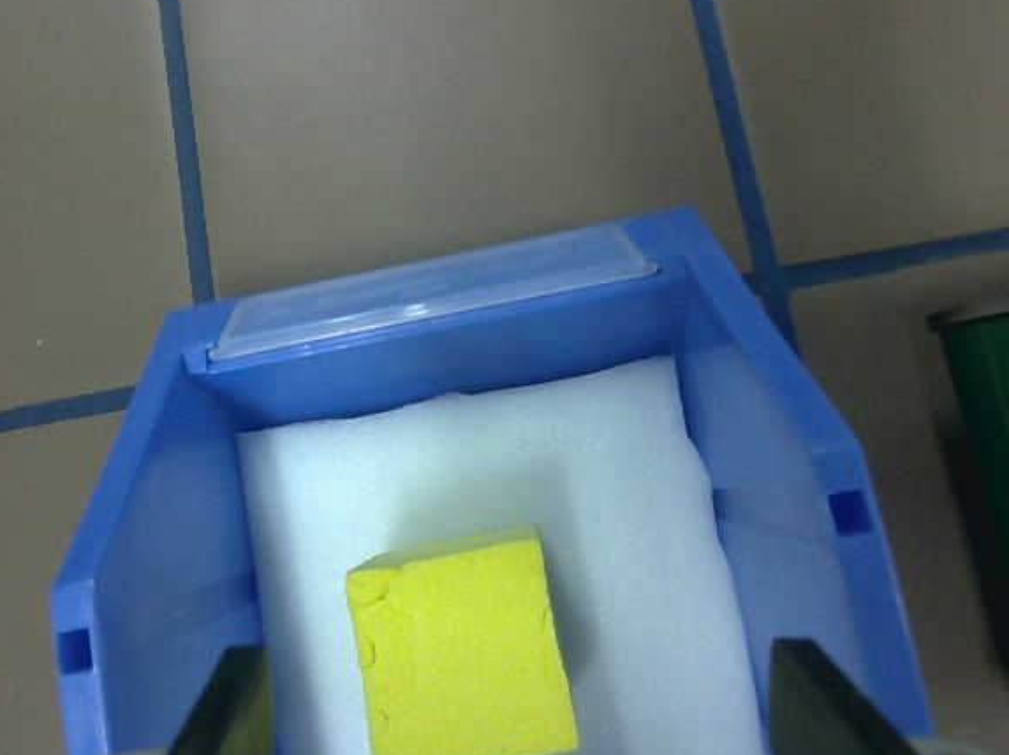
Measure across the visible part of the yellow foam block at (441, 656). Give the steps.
True size ≈ 5.8 cm
Edge pixels: (362, 669), (557, 639)
Size in pixels = √((557 − 362)² + (669 − 639)²) = 197 px
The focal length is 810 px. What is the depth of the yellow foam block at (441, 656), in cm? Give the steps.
Depth = focal length × true size ÷ size in pixels = 810 × 5.8 ÷ 197 = 23.8 cm
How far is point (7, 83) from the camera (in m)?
0.384
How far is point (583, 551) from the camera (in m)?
0.297
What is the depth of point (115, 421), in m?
0.355
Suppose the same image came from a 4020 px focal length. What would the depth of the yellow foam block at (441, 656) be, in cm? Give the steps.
Depth = focal length × true size ÷ size in pixels = 4020 × 5.8 ÷ 197 = 118.4 cm
